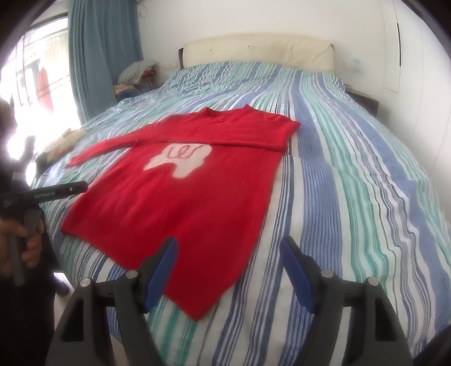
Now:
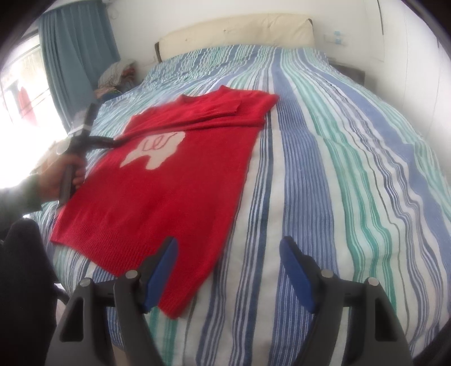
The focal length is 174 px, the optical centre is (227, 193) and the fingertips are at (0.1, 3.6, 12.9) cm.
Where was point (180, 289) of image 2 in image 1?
[204, 294]
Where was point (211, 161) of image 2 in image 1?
[238, 179]
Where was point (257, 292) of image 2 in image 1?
[275, 300]
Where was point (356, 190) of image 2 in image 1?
[363, 219]
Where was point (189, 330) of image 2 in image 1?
[209, 331]
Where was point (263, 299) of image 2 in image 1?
[280, 306]
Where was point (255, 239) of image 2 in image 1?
[276, 254]
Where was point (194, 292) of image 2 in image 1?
[218, 298]
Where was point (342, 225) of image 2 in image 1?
[348, 249]
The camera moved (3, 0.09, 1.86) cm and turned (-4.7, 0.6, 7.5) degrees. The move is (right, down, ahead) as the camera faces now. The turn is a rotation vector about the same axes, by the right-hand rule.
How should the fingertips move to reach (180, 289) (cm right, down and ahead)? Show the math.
Match in image 1: (204, 294)
Lens distortion: too large to triangulate
Depth by eye ≈ 12.8 cm
Right of the camera ≈ -4.1 cm
Down from the camera ≈ 8.3 cm
From the fingertips = (right, down, depth) − fingertips = (-4.1, 8.3, 12.8) − (0.1, 3.6, 12.9) = (-4.2, 4.7, -0.1) cm
Would the fingertips close on that exact spot? no
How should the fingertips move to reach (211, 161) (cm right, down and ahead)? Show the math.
Match in image 1: (238, 179)
Lens distortion: small
Without the rotation = (238, 179) rotated by (4.7, -0.6, -7.5) degrees = (233, 163)
Disparity in x = 233 − 211 = 22 px
Pixels from centre = 233 − 227 = 6 px
Depth = (focal length × move right − pixels from centre × move ahead) ÷ disparity = (174 × 3 − 6 × 1.86) ÷ 22 = (522 − 11.16) ÷ 22 = 510.84 ÷ 22 = 23.2 cm
Right of the camera = (x − centre x) × depth ÷ focal length = (211 − 227) × 23.2 ÷ 174 = -2.1 cm
Down from the camera = (y − centre y) × depth ÷ focal length = (161 − 193) × 23.2 ÷ 174 = -4.3 cm
From the fingertips = (right, down, depth) − fingertips = (-2.1, -4.3, 23.2) − (0.1, 3.6, 12.9) = (-2.2, -7.9, 10.3) cm
Would the fingertips close on that exact spot? no
